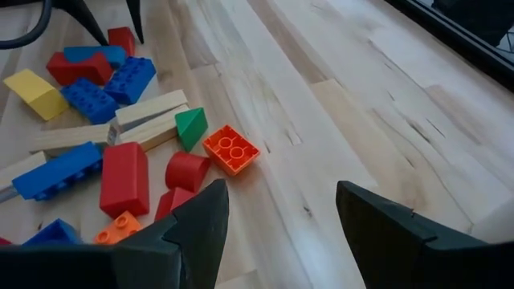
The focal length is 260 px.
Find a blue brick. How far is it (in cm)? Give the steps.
Position in the image: (125, 87)
Edge pixels: (119, 70), (144, 88)
Size in the image = √((144 - 119)² + (88 - 70)²) = 31 px
Physical size ≈ 3.6 cm
Depth = focal length × physical size / size in the image = 260 × 3.6 / 31 = 30.2 cm
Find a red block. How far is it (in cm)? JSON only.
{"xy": [124, 195], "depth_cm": 20.9}
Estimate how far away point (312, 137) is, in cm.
27.9
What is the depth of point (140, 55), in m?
0.368
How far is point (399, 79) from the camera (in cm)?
33.3
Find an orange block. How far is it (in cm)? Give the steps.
Position in the image: (233, 152)
Edge pixels: (216, 162), (242, 136)
Size in the image = √((242 - 216)² + (162 - 136)²) = 37 px
Physical size ≈ 3.5 cm
Depth = focal length × physical size / size in the image = 260 × 3.5 / 37 = 24.6 cm
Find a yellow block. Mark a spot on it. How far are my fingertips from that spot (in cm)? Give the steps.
Where the fingertips would meet: at (287, 191), depth ≈ 10.9 cm
Yellow block: at (36, 91), depth ≈ 28.2 cm
Forward = object depth - fingertip depth = 28.2 - 10.9 = 17.3 cm
Right of the fingertips ≈ -25.4 cm
Down from the fingertips ≈ -7.8 cm
Total distance = √(forward² + right² + down²) = √(17.3² + (-25.4)² + (-7.8)²) = 31.7 cm
